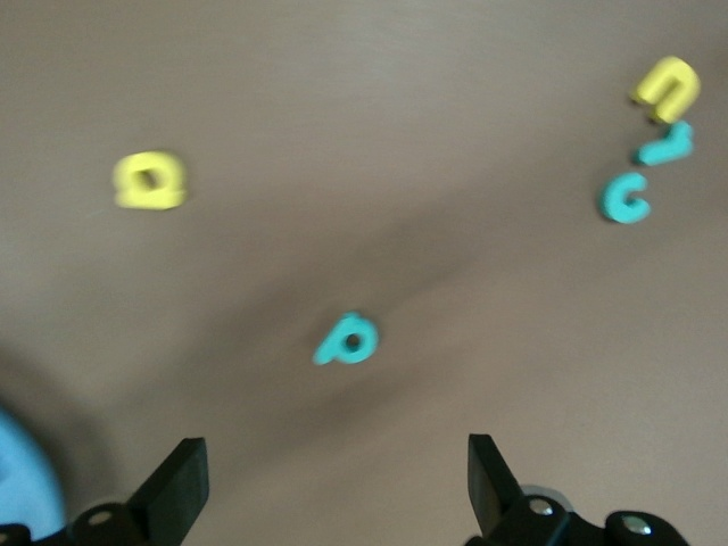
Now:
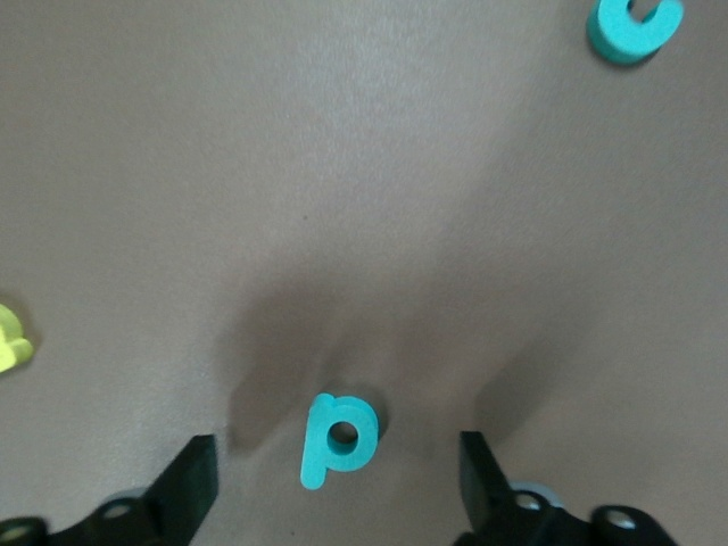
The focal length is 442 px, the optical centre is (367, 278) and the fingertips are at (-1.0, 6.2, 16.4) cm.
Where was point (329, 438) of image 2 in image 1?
[341, 341]
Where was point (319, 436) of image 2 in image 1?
[334, 339]
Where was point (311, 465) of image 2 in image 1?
[322, 353]
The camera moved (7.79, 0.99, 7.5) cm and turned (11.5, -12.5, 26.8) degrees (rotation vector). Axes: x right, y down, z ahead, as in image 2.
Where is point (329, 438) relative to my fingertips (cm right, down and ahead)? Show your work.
In image 1: (341, 341)
Lens distortion: small
Without the rotation = (341, 341) rotated by (-11.5, 12.5, -26.8) degrees = (491, 417)
Parallax in x = 491 - 329 = 162 px
Pixels from centre = 491 - 367 = 124 px
Depth = (focal length * move right - pixels from centre * move ahead) / parallax = (442 * 7.79 - 124 * 7.5) / 162 = (3443.18 - 930) / 162 = 2513.18 / 162 = 15.5 cm
Right of the camera = (x - centre x) * depth / focal length = (329 - 367) * 15.5 / 442 = -1.3 cm
Down from the camera = (y - centre y) * depth / focal length = (438 - 278) * 15.5 / 442 = 5.6 cm
Offset = (right, down, depth) - fingertips = (-1.3, 5.6, 15.5) - (-1.0, 6.2, 16.4) = (-0.3, -0.6, -0.9) cm
Would the fingertips close on that exact spot? yes
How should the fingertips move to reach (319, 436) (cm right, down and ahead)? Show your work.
In image 1: (334, 339)
Lens distortion: small
Without the rotation = (334, 339) rotated by (-11.5, 12.5, -26.8) degrees = (483, 418)
Parallax in x = 483 - 319 = 164 px
Pixels from centre = 483 - 367 = 116 px
Depth = (focal length * move right - pixels from centre * move ahead) / parallax = (442 * 7.79 - 116 * 7.5) / 164 = (3443.18 - 870) / 164 = 2573.18 / 164 = 15.7 cm
Right of the camera = (x - centre x) * depth / focal length = (319 - 367) * 15.7 / 442 = -1.7 cm
Down from the camera = (y - centre y) * depth / focal length = (436 - 278) * 15.7 / 442 = 5.6 cm
Offset = (right, down, depth) - fingertips = (-1.7, 5.6, 15.7) - (-1.0, 6.2, 16.4) = (-0.7, -0.6, -0.7) cm
Would the fingertips close on that exact spot? yes
